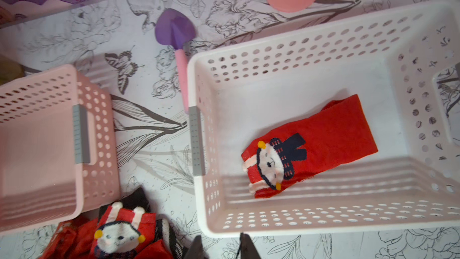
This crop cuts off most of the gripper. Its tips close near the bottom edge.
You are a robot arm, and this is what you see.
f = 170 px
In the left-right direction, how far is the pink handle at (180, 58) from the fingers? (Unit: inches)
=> 3in to the left
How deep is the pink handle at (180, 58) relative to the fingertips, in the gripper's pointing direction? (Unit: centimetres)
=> 25cm
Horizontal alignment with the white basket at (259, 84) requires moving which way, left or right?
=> right
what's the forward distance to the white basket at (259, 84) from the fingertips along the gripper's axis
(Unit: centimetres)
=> 23cm
